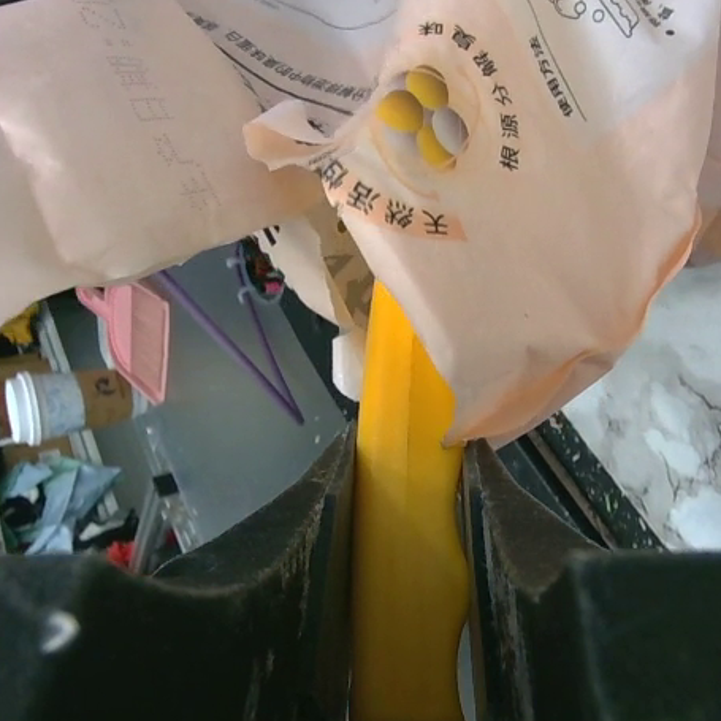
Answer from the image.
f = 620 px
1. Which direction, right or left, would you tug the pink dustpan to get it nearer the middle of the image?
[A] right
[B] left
[A] right
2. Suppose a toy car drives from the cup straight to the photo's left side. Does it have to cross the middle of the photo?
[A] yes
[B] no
[B] no
